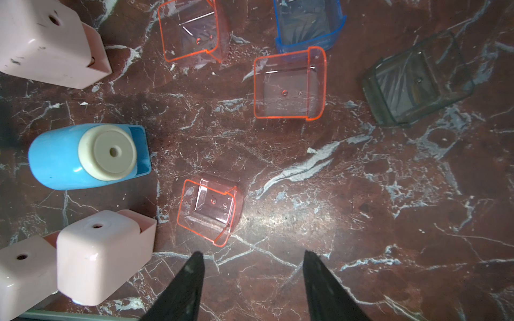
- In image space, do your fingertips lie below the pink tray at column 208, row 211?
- yes
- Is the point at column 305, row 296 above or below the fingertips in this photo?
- below
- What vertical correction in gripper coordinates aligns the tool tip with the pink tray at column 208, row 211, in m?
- down 0.066 m
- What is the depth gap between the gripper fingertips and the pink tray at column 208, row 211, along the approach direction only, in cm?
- 10.7 cm
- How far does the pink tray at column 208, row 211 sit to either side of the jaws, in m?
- left 0.056 m
